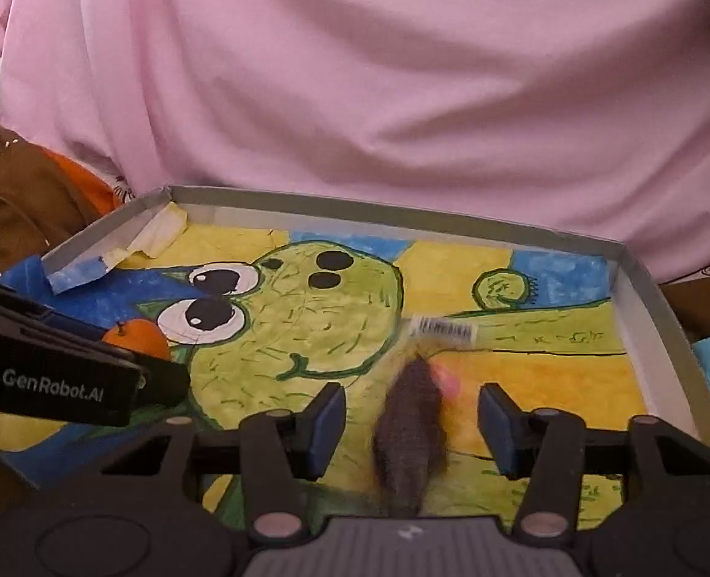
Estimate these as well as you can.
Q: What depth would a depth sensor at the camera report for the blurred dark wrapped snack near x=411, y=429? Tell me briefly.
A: 16.8 centimeters from the camera.
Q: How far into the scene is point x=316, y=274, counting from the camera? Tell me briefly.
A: 28.3 centimeters or so.
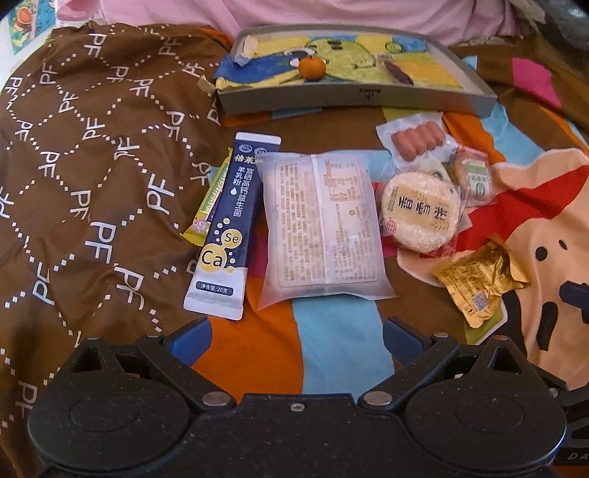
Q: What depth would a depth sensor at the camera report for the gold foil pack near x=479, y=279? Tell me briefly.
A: 18.5 centimeters from the camera.
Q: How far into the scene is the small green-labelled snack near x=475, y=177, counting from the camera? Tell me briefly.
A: 23.4 centimeters or so.
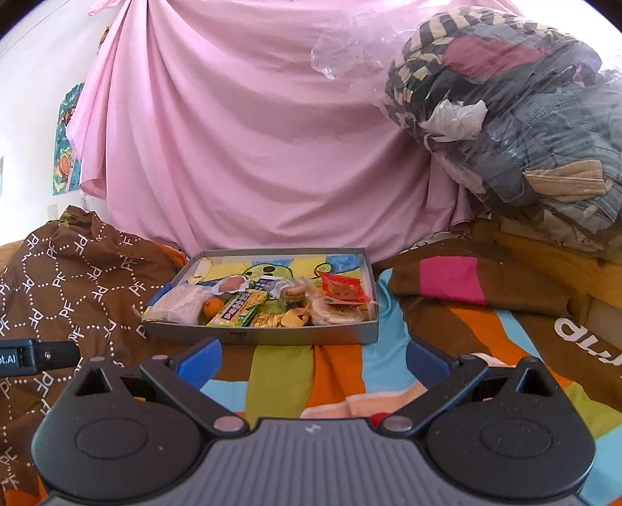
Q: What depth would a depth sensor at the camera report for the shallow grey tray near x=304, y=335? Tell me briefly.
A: 36.1 centimeters from the camera.
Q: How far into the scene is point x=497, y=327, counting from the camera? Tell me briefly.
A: 30.1 centimeters or so.
